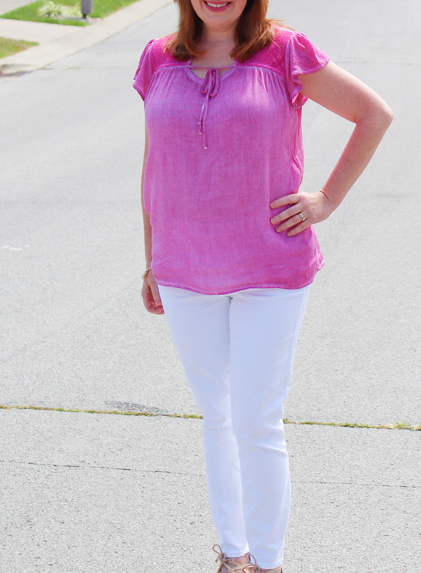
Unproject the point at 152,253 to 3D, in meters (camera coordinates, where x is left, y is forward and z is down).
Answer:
(0.18, 2.80, -0.10)

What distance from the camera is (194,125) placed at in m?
2.49

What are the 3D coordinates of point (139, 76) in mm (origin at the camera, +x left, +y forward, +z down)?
(219, 2761, -647)

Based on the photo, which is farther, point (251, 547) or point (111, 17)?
point (111, 17)

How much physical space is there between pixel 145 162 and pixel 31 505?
1.43 m

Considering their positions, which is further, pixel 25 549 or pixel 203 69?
pixel 25 549

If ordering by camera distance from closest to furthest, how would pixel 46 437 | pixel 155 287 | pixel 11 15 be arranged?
pixel 155 287 < pixel 46 437 < pixel 11 15

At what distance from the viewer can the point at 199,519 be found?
10.9ft

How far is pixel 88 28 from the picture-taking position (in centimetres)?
1734

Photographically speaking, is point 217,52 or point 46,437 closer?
point 217,52

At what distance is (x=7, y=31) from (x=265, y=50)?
1517 cm

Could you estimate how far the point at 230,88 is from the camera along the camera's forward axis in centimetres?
247

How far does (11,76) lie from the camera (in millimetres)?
13770

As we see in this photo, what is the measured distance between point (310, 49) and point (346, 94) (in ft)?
0.56

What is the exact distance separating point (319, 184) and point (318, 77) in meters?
5.33

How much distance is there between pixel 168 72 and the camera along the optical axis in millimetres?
2604

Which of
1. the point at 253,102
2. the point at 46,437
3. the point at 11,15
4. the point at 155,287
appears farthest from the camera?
the point at 11,15

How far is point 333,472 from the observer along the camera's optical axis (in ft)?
11.8

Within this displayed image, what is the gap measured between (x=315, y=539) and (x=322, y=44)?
1313 cm

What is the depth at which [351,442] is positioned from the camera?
383 centimetres

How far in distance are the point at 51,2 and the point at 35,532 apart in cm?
1693

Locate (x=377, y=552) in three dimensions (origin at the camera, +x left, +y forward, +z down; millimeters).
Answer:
(-574, 3084, 911)

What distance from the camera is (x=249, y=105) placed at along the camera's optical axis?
2.44m
